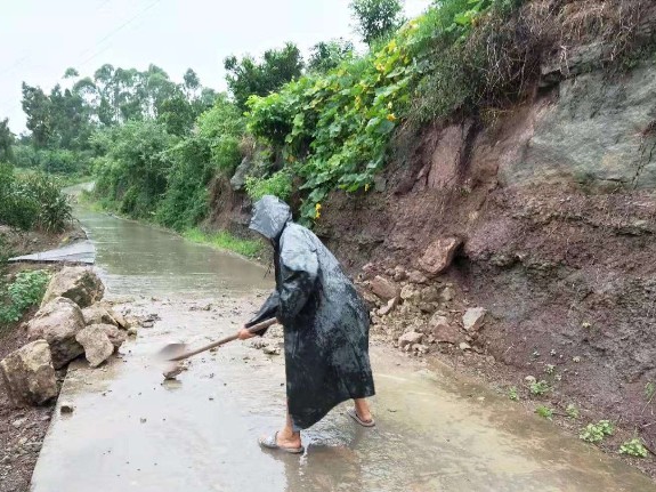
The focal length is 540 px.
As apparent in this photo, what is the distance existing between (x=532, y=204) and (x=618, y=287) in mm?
1240

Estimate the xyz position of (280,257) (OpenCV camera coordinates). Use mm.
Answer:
(-284, 67, 3180)

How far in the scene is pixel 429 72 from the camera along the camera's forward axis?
22.7ft

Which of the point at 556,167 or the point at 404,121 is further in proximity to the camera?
the point at 404,121

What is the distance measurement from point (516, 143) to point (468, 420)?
3.00 meters

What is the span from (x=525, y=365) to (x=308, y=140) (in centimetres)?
681

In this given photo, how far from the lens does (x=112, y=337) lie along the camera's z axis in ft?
16.2

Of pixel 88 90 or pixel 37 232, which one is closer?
pixel 37 232

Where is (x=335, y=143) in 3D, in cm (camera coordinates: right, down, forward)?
(13, -171, 897)

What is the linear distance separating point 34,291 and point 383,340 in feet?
15.9

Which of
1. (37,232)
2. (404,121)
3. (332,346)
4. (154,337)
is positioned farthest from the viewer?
(37,232)

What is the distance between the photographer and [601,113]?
15.5 feet

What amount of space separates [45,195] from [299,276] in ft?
47.0

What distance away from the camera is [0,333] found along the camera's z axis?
702cm

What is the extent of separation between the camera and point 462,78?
6.06 m

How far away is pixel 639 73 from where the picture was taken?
4.47 metres

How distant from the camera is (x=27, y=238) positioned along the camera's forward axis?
13.4m

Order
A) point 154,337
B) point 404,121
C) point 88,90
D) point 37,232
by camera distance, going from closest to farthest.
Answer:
point 154,337
point 404,121
point 37,232
point 88,90

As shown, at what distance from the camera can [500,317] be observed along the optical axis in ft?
16.7

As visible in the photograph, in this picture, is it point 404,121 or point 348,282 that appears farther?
point 404,121

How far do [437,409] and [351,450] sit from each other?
2.97ft

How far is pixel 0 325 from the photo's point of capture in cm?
711

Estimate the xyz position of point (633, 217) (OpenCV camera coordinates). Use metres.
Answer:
(2.37, -0.22, 4.23)
